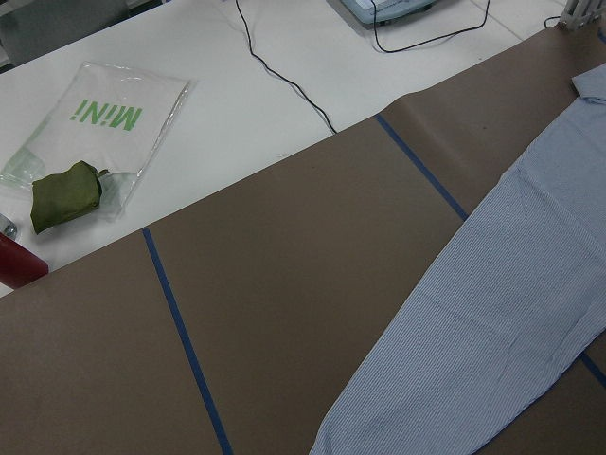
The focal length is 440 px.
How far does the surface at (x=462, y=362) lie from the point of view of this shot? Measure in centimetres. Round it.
51 cm
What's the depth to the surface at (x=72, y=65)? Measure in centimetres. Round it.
103 cm
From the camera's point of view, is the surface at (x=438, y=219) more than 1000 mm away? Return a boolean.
False
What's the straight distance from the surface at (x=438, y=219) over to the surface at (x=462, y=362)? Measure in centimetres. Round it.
19 cm
